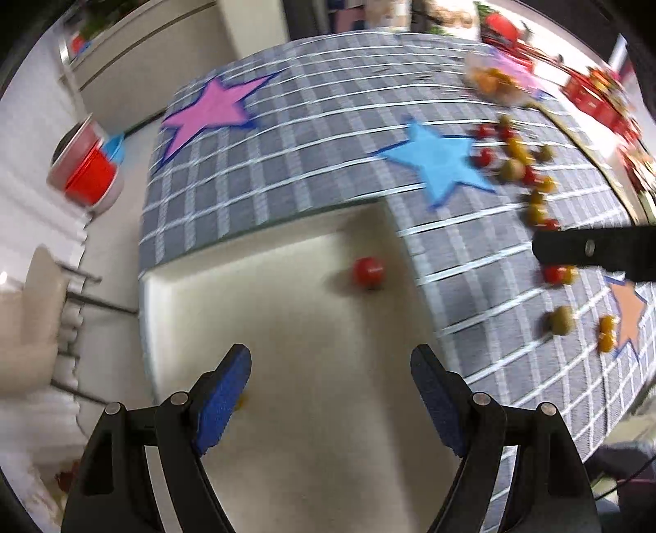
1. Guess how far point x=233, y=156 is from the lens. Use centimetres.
about 24.3 cm
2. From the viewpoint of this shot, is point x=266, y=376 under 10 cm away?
no
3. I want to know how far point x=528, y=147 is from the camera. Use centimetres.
about 22.0 cm
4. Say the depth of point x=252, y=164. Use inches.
about 9.3 in
